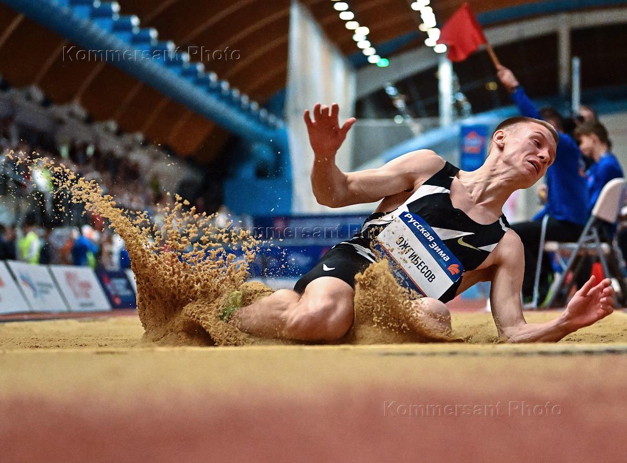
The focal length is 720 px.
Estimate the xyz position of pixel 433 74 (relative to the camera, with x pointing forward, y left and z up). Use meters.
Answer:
(21.98, -3.68, 4.80)

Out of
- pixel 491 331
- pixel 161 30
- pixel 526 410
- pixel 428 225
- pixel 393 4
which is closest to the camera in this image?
pixel 526 410

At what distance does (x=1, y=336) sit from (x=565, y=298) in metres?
4.87

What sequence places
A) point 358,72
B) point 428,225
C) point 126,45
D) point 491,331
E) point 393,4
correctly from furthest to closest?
1. point 358,72
2. point 393,4
3. point 126,45
4. point 491,331
5. point 428,225

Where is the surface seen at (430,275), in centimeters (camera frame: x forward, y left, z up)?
(248, -40, -15)

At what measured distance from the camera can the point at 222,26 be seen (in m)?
15.9

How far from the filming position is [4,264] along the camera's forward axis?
26.2 ft

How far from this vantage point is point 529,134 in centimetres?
257

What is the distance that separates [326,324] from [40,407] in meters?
0.92

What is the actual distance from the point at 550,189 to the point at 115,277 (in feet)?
21.2

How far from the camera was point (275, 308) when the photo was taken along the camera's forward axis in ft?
7.70

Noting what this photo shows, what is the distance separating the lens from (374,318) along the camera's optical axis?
7.79 feet

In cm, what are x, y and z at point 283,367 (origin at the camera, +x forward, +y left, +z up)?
(156, 6, -29)

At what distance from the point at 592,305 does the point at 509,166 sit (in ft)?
2.09

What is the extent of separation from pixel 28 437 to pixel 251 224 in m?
10.9

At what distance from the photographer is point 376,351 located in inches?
59.9

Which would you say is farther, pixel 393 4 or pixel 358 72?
pixel 358 72

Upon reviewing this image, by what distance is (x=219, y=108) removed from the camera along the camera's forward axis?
16906 millimetres

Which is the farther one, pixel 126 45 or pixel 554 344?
pixel 126 45

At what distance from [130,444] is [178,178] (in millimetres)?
13163

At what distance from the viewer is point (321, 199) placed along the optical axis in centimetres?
257

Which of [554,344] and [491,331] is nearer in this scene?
[554,344]

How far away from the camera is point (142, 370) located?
1.59 meters
